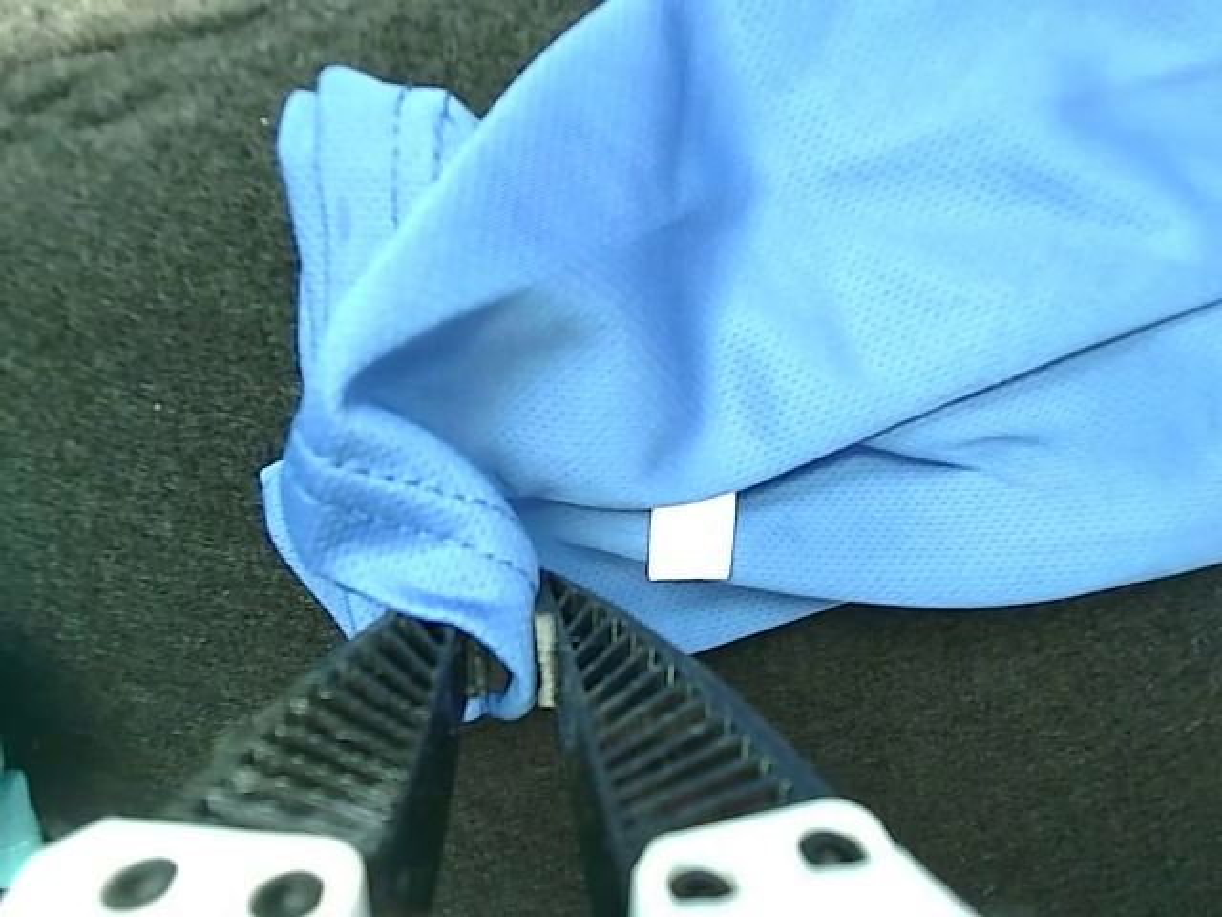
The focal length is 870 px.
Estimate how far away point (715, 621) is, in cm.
16.7
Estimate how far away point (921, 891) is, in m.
0.071
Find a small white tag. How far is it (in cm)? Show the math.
Position in the image: (688, 545)
Opposite edges: (648, 536), (734, 536)
Span in the image = 734 - 648 = 86 px
Actual span ~ 1.5 cm
Depth = focal length * actual span / span in the image = 870 * 1.5 / 86 = 15.2 cm
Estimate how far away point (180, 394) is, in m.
0.173
